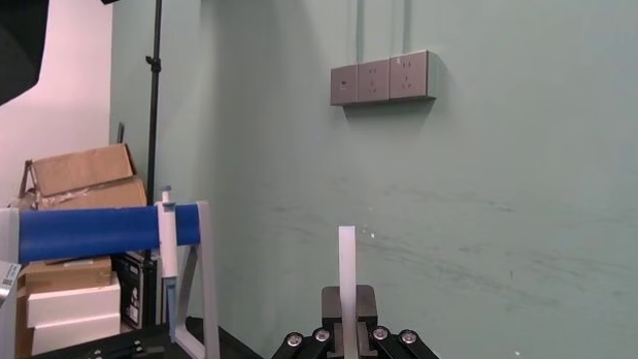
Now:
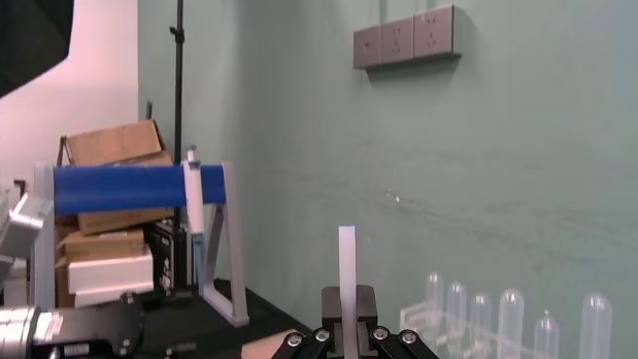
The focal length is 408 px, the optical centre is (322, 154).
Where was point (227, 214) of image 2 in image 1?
[201, 253]
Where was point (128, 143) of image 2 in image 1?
[98, 169]
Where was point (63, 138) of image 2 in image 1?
[28, 162]
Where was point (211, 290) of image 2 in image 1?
[183, 332]
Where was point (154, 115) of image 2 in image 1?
[126, 137]
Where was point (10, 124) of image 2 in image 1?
out of view
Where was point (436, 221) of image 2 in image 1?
[410, 259]
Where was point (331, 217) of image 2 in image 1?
[307, 252]
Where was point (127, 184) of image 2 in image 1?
[98, 227]
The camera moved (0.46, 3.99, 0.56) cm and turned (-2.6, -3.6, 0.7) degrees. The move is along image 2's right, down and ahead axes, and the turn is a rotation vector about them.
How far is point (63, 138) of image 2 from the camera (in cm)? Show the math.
Same point in image 1: (28, 162)
Lens distortion: small
With the camera's turn undone = (28, 162) rotated by (2.6, 3.6, -0.7) degrees = (65, 147)
Parallax in y = 147 - 138 = 9 px, too small to triangulate
Depth: about 171.8 cm
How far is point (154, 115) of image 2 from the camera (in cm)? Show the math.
Same point in image 1: (126, 137)
Lens distortion: small
With the camera's turn undone = (126, 137) rotated by (2.6, 3.6, -0.7) degrees = (156, 121)
Parallax in y = 121 - 115 = 6 px, too small to triangulate
Depth: about 224.8 cm
